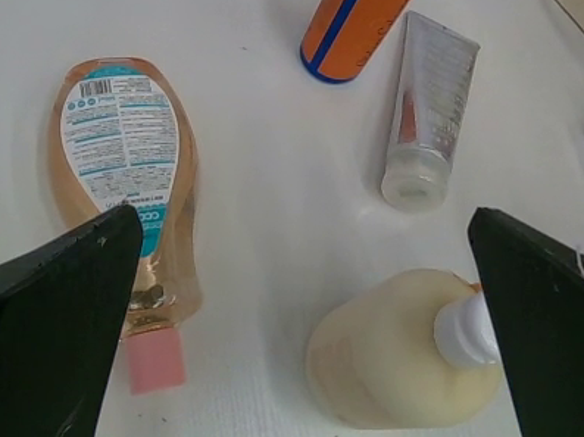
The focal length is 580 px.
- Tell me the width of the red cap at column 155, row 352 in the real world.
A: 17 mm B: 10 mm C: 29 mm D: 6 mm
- C
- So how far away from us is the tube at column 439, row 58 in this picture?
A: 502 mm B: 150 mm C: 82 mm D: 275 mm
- A
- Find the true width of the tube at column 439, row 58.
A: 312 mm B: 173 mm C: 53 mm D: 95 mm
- C
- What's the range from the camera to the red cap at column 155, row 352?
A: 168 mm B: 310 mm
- B
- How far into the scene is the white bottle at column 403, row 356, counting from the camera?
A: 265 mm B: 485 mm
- A
